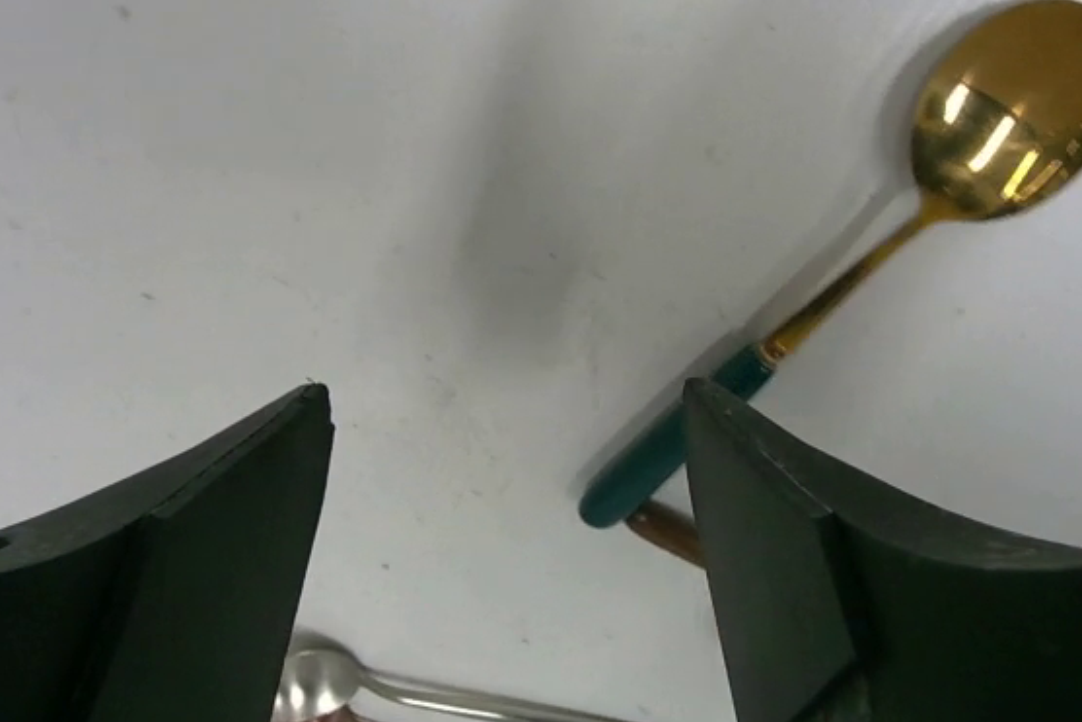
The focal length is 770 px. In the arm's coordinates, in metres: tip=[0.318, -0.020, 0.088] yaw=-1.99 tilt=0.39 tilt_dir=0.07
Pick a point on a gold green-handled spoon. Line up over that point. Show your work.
Gold green-handled spoon: pixel (1020, 106)
Going straight down, the gripper lands at: (559, 251)
Error right in the image ≈ 0.099 m
Error up in the image ≈ 0.045 m
Image right, in the arm's axes = (cos(yaw), sin(yaw)) = (cos(-1.99), sin(-1.99)) = (-0.407, -0.913)
Image up, in the arm's axes = (-sin(yaw), cos(yaw)) = (0.913, -0.407)
Move = error right · image right + error up · image up = 0.099 · (-0.407, -0.913) + 0.045 · (0.913, -0.407) = (0.001, -0.109) m
New position = tip + move = (0.318, -0.020) + (0.001, -0.109) = (0.319, -0.129) m
Length of the move = √(0.001² + (-0.109)²) = 0.109 m
Lined up before the move (within 0.02 m)? 0.109 ≥ 0.02, so no
